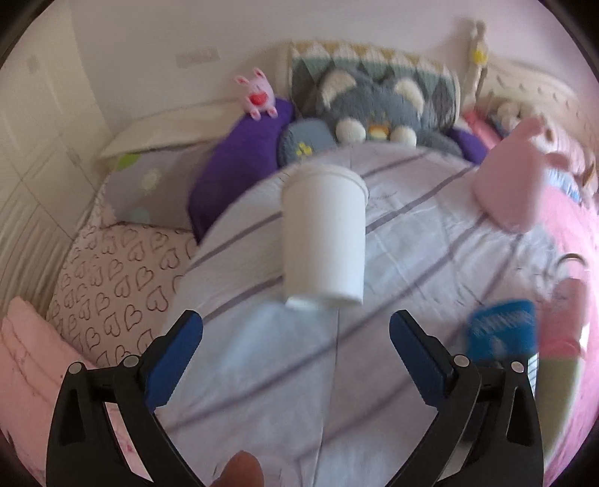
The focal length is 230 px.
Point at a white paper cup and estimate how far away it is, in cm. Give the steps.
Location: (325, 200)
Edges: (283, 236), (365, 236)
Apparent size = 365 - 283 = 82 px
True size: about 5.8 cm
Depth = focal length * true size / apparent size = 230 * 5.8 / 82 = 16.3 cm
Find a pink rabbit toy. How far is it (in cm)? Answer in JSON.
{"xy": [258, 95], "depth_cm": 59.9}
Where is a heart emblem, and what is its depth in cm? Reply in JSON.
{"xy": [134, 315], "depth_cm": 59.7}
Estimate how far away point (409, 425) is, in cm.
11.5
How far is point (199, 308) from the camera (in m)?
0.176
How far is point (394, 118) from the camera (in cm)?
61.4
